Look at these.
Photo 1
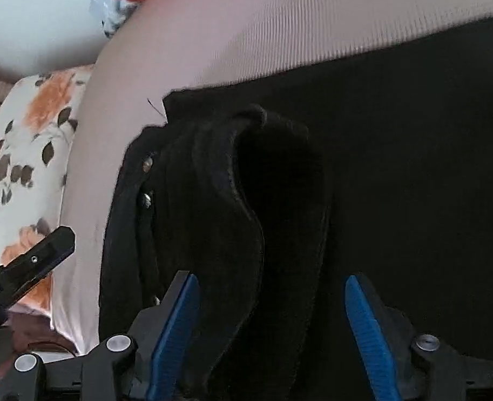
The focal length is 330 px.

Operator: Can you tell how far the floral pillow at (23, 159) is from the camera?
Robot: 667 mm
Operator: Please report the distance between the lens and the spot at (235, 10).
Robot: 280 mm
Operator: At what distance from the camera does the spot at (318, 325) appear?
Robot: 154 mm
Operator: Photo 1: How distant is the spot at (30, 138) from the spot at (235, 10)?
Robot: 662 mm
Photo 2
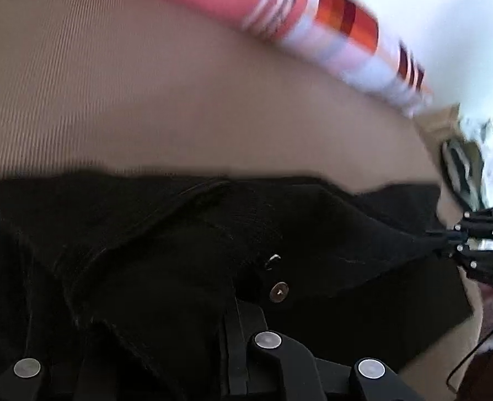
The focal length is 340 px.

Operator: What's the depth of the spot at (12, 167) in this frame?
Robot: 201 mm
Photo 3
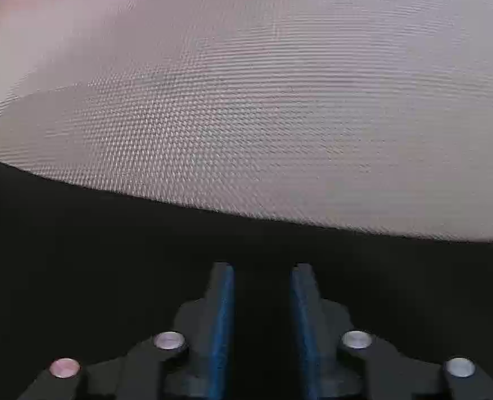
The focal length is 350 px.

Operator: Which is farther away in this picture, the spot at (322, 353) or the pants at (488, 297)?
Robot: The pants at (488, 297)
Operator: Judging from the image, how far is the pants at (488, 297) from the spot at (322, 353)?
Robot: 95 mm
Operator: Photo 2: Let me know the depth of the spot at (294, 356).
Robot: 76 mm
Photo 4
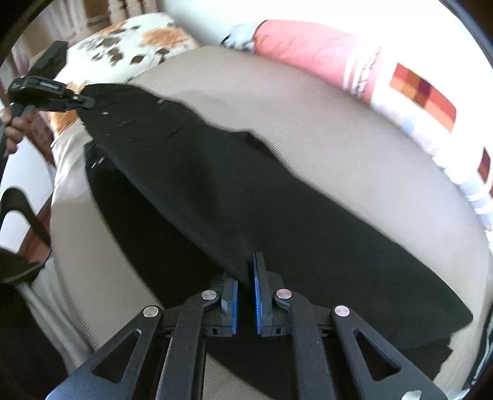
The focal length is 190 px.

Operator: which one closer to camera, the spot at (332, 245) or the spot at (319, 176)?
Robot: The spot at (332, 245)
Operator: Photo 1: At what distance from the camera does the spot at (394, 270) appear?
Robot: 132 mm
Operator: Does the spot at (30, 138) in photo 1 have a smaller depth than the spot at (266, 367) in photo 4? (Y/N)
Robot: N
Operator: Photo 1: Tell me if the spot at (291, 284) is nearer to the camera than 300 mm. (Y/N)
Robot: Y
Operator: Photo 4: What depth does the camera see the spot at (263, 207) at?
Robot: 196 mm
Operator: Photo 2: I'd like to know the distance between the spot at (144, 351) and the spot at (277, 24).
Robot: 532 mm
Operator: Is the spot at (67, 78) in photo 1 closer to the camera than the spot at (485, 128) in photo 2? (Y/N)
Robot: Y
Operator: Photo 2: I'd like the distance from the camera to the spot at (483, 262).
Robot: 283 mm
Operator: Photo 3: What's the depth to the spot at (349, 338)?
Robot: 79 mm
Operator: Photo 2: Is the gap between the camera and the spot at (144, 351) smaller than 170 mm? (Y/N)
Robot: Y
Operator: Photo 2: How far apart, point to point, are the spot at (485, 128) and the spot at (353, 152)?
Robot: 1109 mm
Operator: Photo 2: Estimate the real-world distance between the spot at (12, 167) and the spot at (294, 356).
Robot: 227 mm
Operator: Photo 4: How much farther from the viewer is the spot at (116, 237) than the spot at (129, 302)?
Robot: 30 mm
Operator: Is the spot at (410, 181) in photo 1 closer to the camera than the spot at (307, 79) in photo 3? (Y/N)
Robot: Y
